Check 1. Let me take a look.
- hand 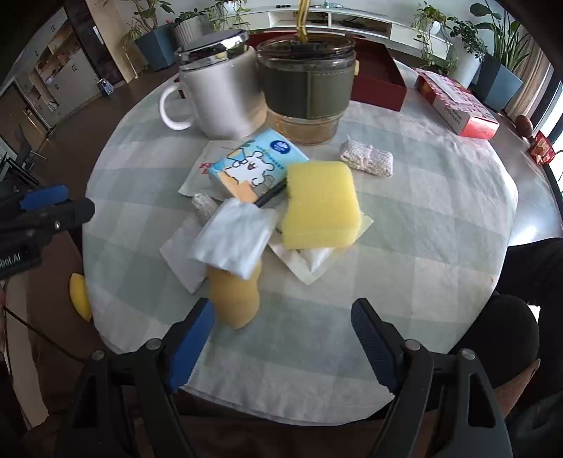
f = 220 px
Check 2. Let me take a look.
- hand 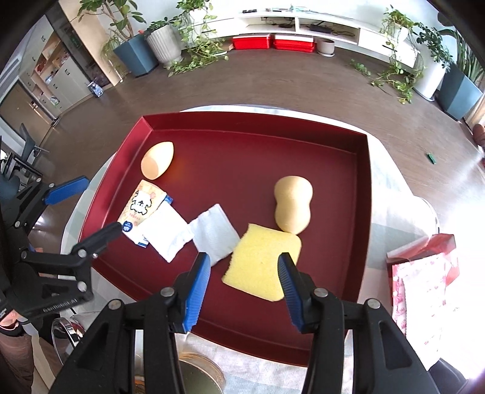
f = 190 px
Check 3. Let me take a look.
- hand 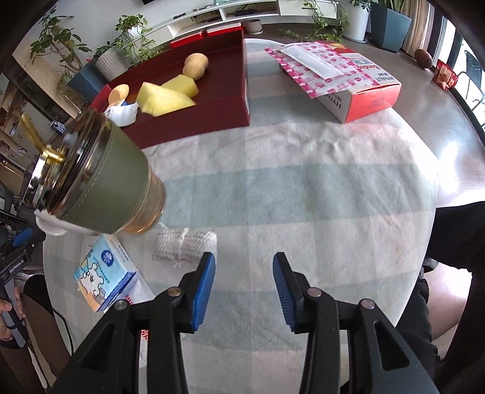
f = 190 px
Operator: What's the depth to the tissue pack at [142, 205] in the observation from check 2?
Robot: 210 millimeters.
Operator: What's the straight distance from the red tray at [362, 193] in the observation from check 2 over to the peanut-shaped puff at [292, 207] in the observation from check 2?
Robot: 89 millimeters.
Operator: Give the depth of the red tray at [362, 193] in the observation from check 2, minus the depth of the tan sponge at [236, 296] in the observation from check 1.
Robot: 44 millimeters.
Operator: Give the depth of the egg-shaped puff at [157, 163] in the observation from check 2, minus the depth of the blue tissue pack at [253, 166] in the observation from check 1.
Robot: 55 millimeters.
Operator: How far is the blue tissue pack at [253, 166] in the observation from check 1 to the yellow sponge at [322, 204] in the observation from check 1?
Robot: 68 millimeters.
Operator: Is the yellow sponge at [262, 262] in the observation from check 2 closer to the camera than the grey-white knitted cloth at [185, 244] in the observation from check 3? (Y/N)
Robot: N.
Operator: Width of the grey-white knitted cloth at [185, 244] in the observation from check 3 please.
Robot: 26 millimeters.
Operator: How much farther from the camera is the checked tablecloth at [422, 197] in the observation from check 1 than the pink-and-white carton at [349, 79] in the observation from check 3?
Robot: 55 millimeters.
